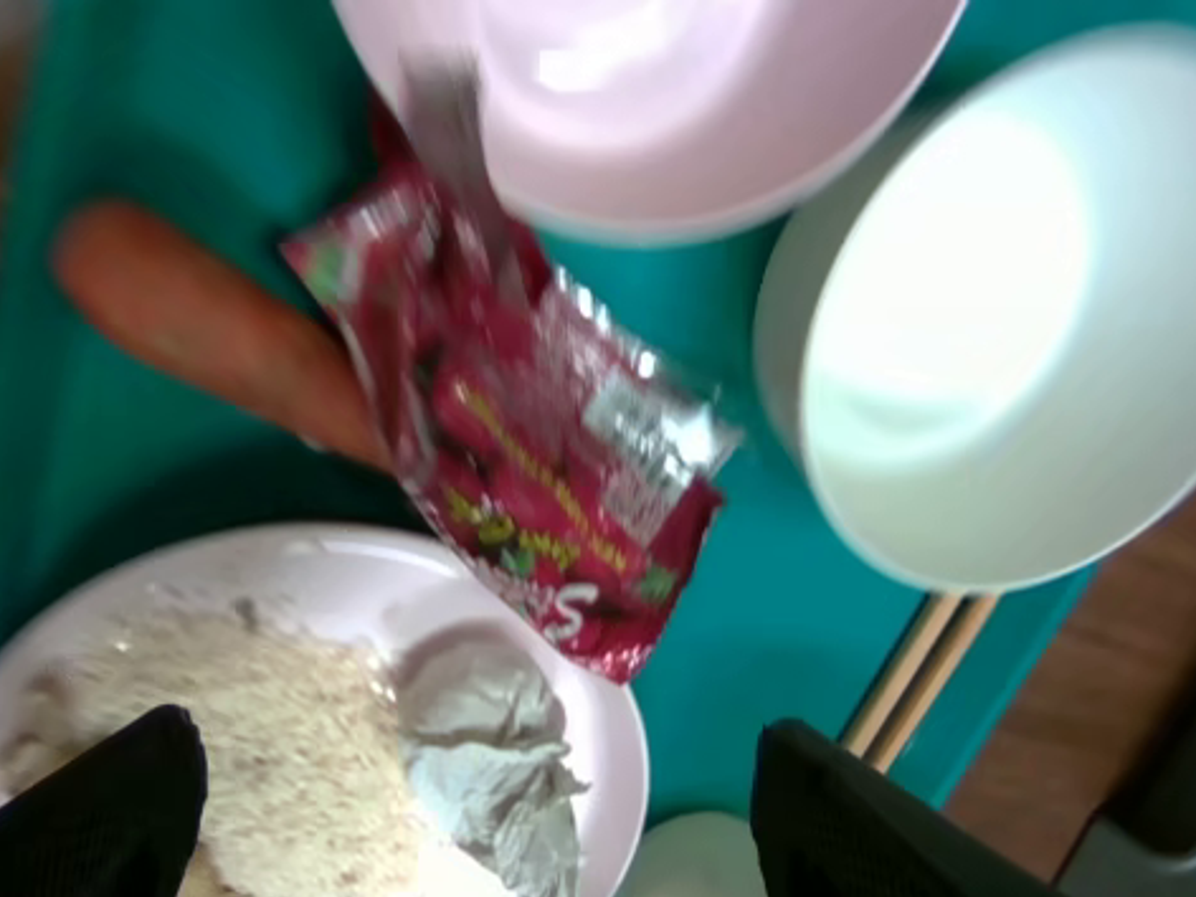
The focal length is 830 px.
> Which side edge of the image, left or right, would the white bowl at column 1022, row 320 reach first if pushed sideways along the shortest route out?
right
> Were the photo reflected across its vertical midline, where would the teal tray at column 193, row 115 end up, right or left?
right
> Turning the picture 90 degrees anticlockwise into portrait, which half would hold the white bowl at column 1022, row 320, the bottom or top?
top
